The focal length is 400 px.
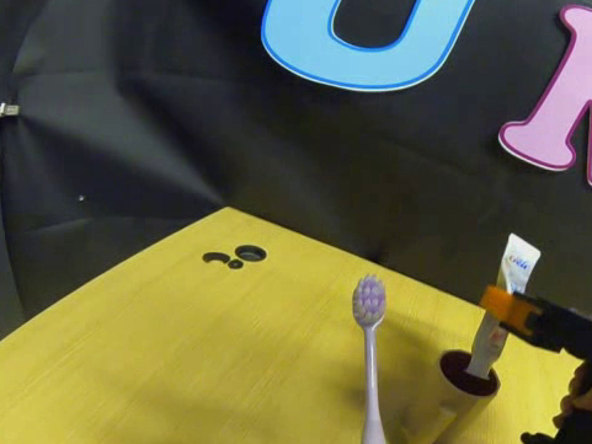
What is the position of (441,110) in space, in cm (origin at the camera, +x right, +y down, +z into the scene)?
(19.9, -19.6, 53.4)

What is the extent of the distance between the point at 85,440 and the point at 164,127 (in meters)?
0.580

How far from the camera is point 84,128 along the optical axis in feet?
2.082

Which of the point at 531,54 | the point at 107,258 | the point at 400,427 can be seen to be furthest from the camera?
the point at 107,258

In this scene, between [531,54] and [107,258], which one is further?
[107,258]

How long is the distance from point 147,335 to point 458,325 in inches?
19.51

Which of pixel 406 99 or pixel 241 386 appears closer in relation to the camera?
pixel 241 386

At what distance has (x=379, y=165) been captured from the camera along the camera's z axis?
621mm

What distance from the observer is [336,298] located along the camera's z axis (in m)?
0.617

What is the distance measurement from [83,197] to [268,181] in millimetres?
364

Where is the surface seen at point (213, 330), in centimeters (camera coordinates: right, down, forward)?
(-11.1, 15.3, 48.7)

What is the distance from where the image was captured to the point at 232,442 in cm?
32.9

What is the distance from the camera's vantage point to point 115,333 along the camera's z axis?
44.1cm

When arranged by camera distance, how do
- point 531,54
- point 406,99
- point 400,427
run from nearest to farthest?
point 400,427, point 531,54, point 406,99

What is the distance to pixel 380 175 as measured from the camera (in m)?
0.629

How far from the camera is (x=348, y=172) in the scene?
25.66 inches

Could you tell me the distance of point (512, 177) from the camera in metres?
0.529

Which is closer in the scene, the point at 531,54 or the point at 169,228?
the point at 531,54

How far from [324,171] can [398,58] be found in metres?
0.249

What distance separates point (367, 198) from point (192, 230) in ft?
1.078

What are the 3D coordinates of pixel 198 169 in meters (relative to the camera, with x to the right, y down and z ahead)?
(-0.188, -0.121, 0.742)

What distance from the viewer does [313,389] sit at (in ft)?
1.379

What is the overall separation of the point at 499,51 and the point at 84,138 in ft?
2.236
